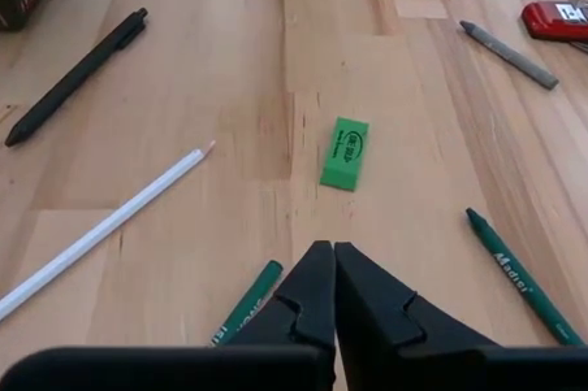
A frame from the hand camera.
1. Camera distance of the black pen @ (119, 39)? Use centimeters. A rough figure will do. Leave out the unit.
30
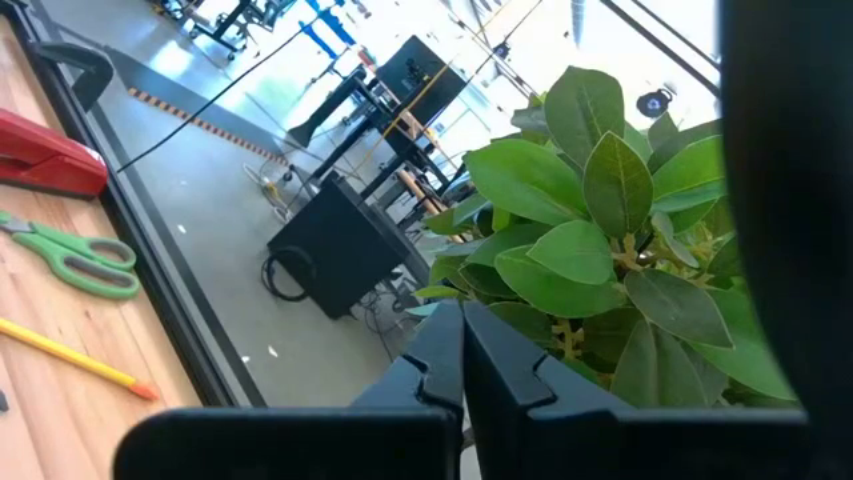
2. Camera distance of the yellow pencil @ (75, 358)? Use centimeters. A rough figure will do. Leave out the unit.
33
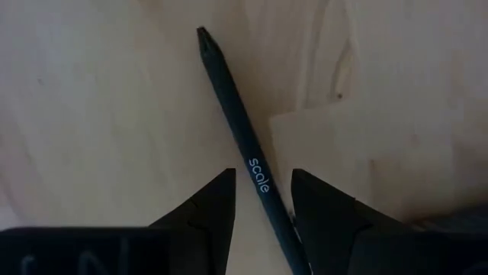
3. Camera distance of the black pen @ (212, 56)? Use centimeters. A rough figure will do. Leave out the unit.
11
